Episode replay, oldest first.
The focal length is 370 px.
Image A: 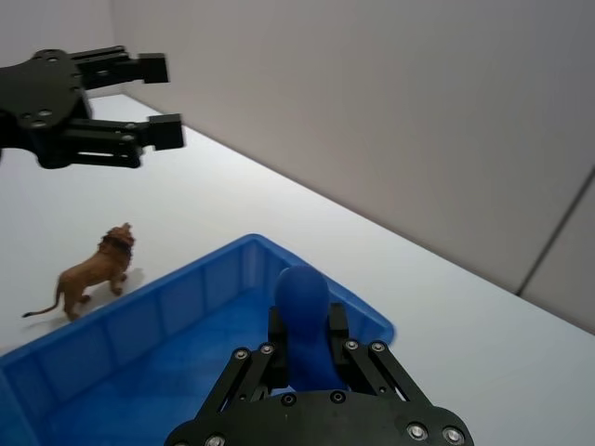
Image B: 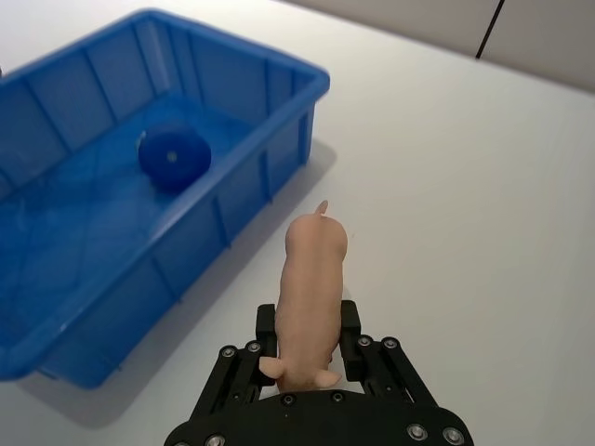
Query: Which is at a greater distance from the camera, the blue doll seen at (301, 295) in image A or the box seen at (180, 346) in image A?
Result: box
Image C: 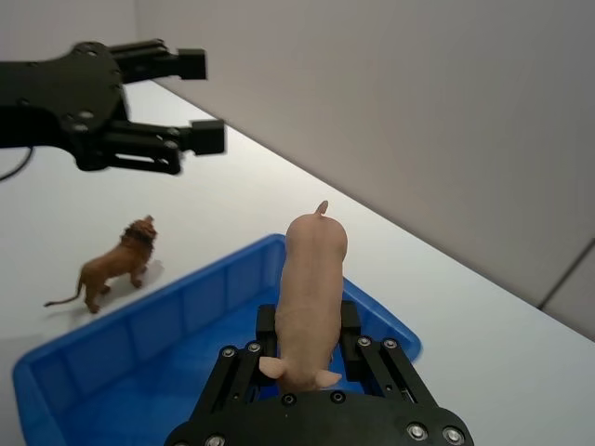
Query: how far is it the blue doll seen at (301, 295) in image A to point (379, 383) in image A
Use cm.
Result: 4.6
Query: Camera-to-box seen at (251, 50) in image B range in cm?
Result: 26.5
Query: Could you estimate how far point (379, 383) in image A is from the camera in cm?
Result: 12.7
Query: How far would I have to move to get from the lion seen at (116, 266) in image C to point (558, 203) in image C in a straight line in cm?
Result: 47.1
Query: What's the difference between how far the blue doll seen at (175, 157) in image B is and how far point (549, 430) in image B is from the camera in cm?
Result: 6.4
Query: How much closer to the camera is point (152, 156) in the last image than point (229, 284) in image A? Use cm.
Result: 19.9
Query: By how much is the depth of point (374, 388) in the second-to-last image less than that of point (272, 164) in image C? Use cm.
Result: 50.7
